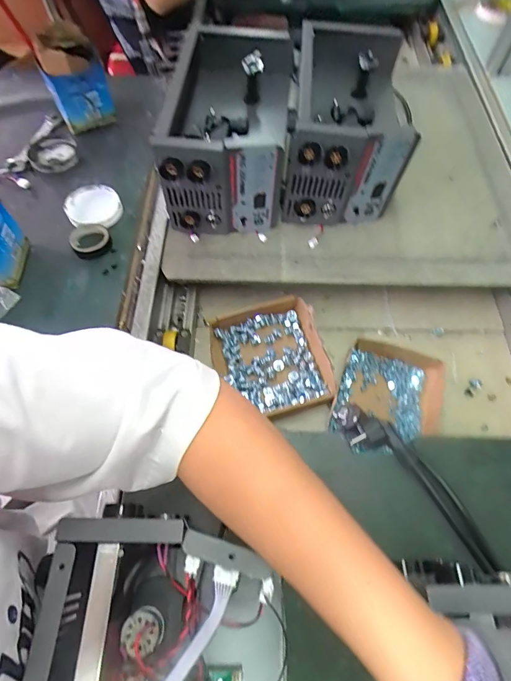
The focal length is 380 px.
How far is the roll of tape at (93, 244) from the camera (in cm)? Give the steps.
Edge pixels: (68, 242), (112, 242)
Actual size ≈ 6.8 cm
Apparent size = 112 - 68 = 44 px
Distance from the camera = focal length * actual size / apparent size = 380 * 6.8 / 44 = 58.7 cm
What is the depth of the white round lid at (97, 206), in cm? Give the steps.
Edge pixels: (63, 206), (123, 206)
Actual size ≈ 9.8 cm
Apparent size = 123 - 63 = 60 px
Distance from the camera = focal length * actual size / apparent size = 380 * 9.8 / 60 = 62.1 cm
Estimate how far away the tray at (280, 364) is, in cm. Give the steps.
Edge pixels: (253, 306), (286, 414)
Actual size ≈ 17.0 cm
Apparent size = sqrt((286 - 253)^2 + (414 - 306)^2) = 113 px
Distance from the camera = focal length * actual size / apparent size = 380 * 17.0 / 113 = 57.2 cm
